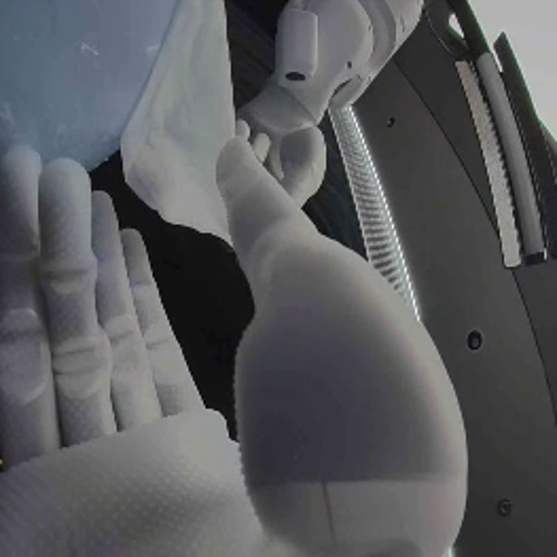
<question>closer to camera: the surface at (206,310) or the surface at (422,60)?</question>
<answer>The surface at (206,310).</answer>
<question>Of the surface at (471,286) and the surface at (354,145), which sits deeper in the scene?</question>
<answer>The surface at (354,145).</answer>
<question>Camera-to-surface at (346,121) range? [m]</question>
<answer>2.22 m.</answer>
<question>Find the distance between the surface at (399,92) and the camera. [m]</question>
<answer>1.90 m.</answer>
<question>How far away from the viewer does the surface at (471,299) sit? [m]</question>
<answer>1.31 m.</answer>
